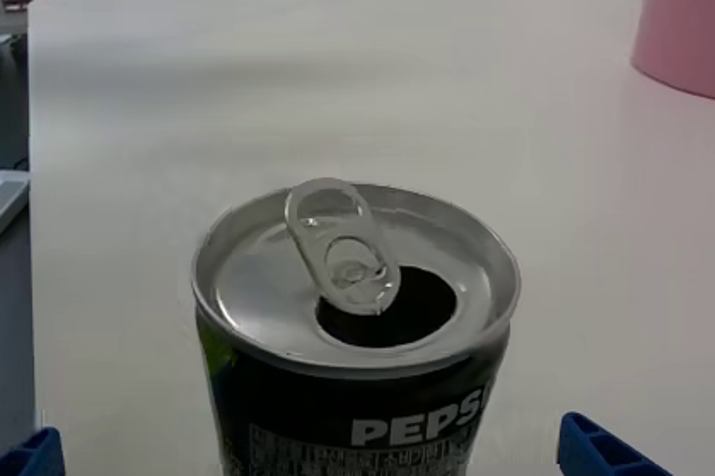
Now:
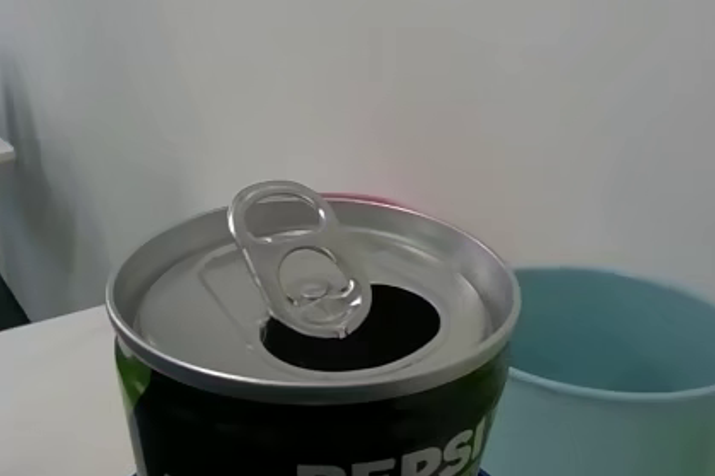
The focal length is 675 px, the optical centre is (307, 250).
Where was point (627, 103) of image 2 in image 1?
out of view
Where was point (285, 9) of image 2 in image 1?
out of view
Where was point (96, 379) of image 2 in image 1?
[414, 10]
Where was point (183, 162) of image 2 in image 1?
out of view
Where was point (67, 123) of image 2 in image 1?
out of view
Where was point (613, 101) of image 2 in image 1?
out of view
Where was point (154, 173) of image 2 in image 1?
out of view
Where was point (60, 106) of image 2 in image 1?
out of view
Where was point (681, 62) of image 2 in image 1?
out of view
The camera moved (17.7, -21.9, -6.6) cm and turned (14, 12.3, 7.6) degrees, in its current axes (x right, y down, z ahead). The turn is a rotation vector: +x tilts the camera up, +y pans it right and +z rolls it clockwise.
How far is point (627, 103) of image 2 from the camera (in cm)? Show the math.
In image 1: out of view, so can't triangulate
Estimated depth ≈ 42.8 cm
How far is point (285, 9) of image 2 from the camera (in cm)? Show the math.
In image 1: out of view, so can't triangulate
Estimated depth ≈ 72.2 cm
